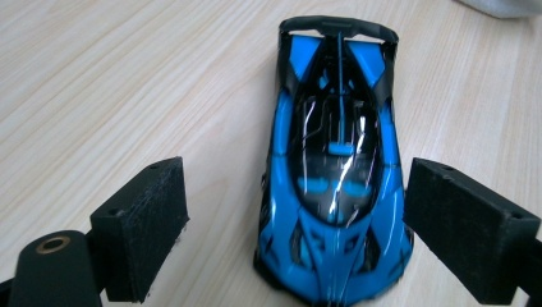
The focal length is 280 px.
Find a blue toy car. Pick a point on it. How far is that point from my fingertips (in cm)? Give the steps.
Where the fingertips would meet: pixel (294, 172), depth ≈ 11.4 cm
Blue toy car: pixel (334, 251), depth ≈ 11.8 cm
Forward = object depth - fingertip depth = 11.8 - 11.4 = 0.4 cm
Right of the fingertips ≈ 1.7 cm
Down from the fingertips ≈ 3.4 cm
Distance = sqrt(forward^2 + right^2 + down^2) = sqrt(0.4^2 + 1.7^2 + 3.4^2) = 3.8 cm
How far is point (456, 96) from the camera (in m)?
0.181
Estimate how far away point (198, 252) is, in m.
0.135
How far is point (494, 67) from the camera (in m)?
0.193
